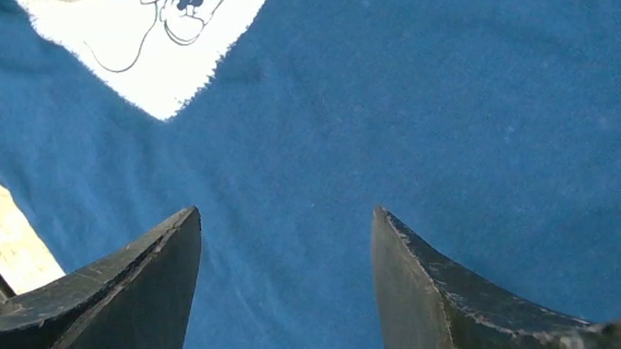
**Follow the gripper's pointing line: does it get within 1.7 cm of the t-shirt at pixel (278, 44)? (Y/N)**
N.

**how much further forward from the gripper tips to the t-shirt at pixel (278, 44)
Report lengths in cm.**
12

